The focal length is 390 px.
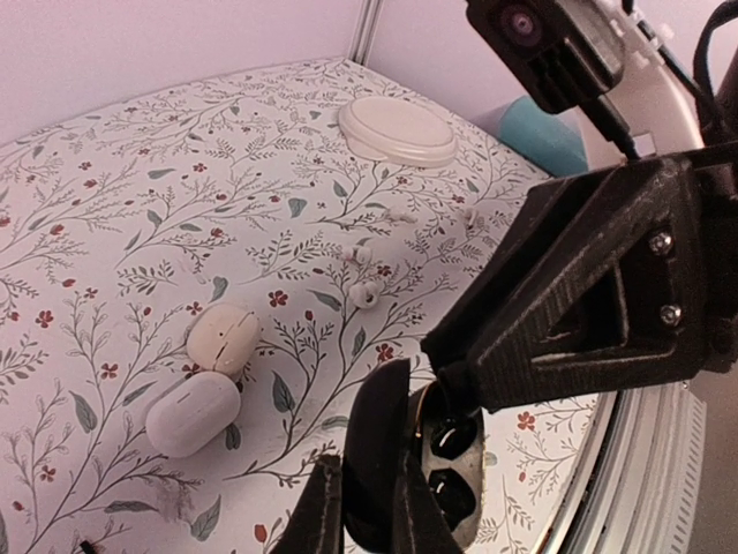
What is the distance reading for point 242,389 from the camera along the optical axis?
0.254 meters

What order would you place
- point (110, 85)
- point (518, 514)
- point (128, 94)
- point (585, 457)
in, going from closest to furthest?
point (518, 514) < point (585, 457) < point (110, 85) < point (128, 94)

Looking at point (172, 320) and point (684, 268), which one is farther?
point (172, 320)

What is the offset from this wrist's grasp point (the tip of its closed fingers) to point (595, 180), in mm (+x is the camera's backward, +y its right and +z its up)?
(-16, 73, 81)

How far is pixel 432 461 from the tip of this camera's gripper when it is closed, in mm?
18

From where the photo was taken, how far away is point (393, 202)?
44.1 centimetres

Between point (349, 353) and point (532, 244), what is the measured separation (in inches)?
8.35

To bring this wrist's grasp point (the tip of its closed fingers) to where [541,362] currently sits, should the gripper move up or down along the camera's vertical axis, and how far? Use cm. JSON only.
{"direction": "up", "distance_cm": 3.0}

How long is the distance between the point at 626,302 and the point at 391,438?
0.260ft

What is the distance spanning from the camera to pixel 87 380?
0.221 m

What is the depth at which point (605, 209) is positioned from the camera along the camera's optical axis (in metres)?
0.089

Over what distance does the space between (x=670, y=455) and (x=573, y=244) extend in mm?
377

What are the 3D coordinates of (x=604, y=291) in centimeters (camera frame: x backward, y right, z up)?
(-10.6, 7.3, -0.6)

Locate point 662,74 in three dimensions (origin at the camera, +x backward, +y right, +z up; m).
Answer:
(-0.092, 0.097, 0.065)

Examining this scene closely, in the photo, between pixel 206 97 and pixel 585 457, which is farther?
pixel 206 97

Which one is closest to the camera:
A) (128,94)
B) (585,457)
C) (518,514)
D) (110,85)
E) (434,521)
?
(434,521)

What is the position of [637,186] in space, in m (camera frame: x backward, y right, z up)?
(-0.086, 0.072, 0.023)

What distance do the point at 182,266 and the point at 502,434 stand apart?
294mm

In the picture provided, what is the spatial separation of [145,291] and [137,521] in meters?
0.176

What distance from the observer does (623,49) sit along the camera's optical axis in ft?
0.306

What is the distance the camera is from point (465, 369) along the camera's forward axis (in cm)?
8.7

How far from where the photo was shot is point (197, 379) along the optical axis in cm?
22.8

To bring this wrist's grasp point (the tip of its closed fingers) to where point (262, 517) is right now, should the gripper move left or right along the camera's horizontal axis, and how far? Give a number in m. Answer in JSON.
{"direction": "left", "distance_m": 0.063}

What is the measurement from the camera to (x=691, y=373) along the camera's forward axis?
0.092 metres

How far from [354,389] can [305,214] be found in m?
0.192

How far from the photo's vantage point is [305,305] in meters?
0.317

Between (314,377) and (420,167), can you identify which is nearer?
(314,377)
